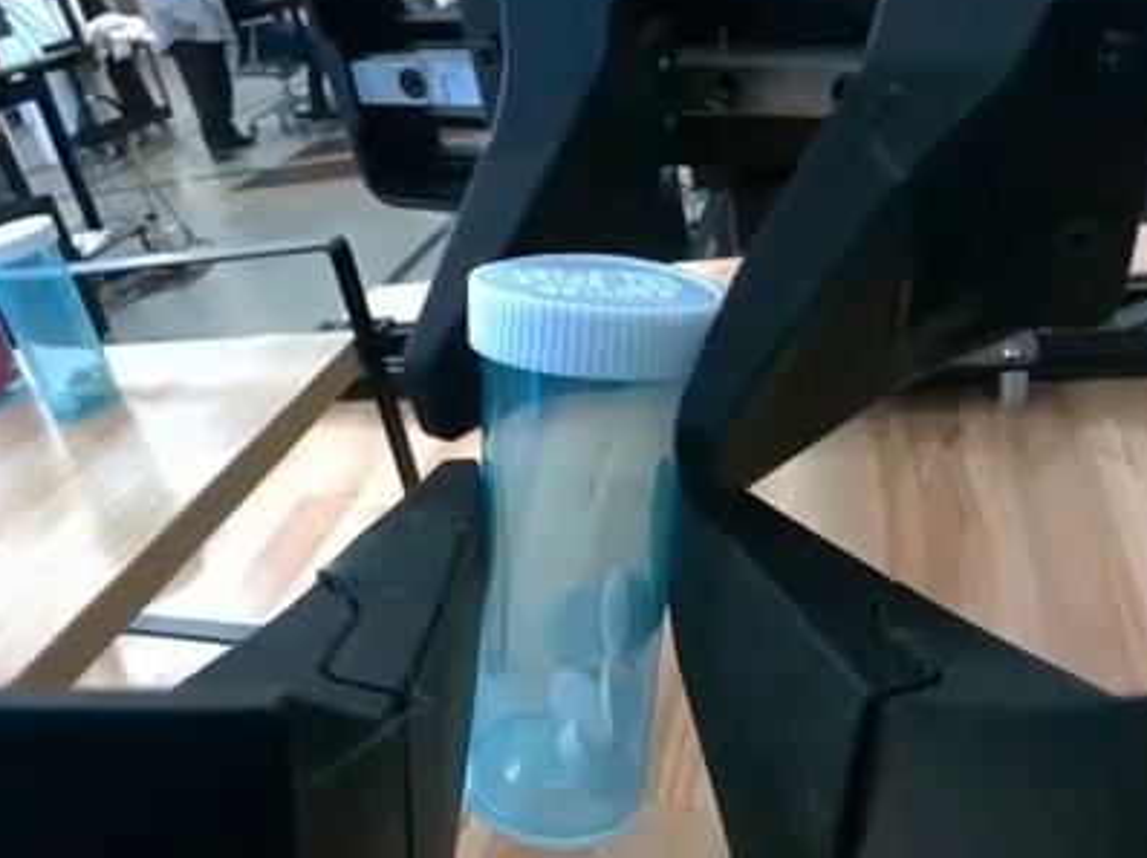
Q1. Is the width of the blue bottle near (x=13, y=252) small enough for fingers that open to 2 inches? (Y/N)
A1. Y

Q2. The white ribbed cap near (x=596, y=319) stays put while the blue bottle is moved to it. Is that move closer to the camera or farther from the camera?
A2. closer

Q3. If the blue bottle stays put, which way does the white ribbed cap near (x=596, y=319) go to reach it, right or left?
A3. left

